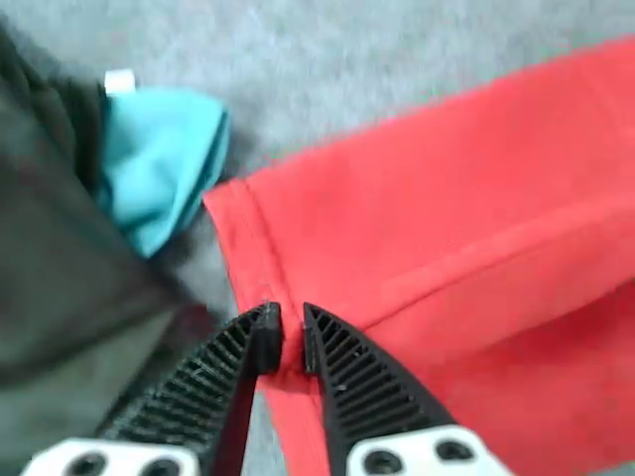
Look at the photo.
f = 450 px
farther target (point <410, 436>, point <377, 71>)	Point <377, 71>
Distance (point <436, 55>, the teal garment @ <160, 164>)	13.1 cm
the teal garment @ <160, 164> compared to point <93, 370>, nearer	Point <93, 370>
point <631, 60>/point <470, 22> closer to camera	Point <631, 60>
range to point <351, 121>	20.1 cm
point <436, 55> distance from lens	20.2 cm
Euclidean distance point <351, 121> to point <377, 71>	2.5 cm
